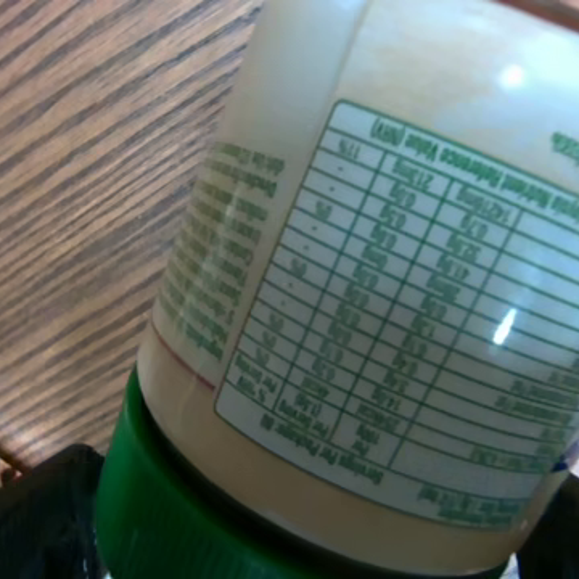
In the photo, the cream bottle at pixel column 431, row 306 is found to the right of the gripper.
